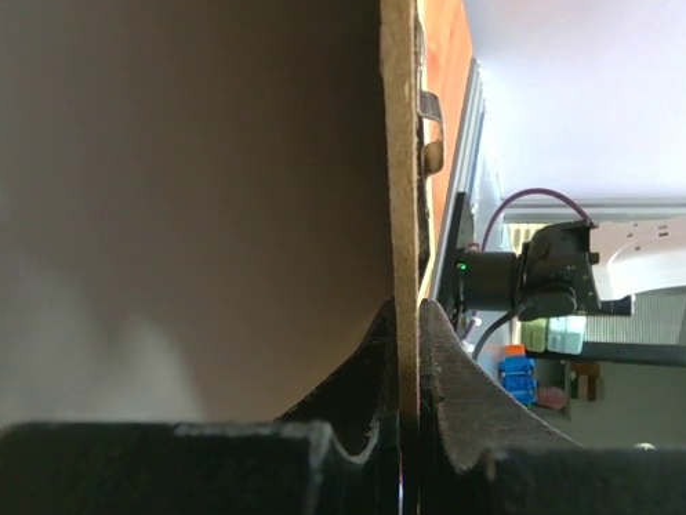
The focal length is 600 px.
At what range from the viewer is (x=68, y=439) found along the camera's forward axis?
3.6 centimetres

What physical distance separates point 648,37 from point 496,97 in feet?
0.684

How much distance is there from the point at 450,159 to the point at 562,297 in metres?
0.185

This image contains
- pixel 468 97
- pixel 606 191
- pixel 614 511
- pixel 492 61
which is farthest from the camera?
pixel 606 191

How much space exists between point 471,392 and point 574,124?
2.667 feet

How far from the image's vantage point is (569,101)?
0.777 m

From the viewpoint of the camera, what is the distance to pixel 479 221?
2.579ft

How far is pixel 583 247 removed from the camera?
544 mm

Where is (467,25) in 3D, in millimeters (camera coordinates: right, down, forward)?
(149, -278, 692)

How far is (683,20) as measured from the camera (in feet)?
2.097

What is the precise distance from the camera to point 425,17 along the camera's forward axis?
1.711ft

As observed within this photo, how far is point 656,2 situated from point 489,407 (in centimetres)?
71.7

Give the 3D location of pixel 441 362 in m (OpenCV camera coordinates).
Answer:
(0.016, 0.017, 0.098)

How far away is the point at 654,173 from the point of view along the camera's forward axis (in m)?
0.844

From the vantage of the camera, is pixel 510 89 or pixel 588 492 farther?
pixel 510 89

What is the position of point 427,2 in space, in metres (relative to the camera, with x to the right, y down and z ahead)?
(0.076, -0.228, 0.520)

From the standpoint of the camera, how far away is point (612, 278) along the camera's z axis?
0.531 metres

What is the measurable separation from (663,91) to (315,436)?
2.758 ft

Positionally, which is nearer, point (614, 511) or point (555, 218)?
point (614, 511)

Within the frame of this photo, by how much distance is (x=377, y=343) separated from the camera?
0.109 meters

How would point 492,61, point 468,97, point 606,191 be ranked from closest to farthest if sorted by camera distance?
1. point 468,97
2. point 492,61
3. point 606,191

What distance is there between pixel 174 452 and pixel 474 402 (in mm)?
56

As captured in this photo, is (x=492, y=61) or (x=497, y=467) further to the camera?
(x=492, y=61)
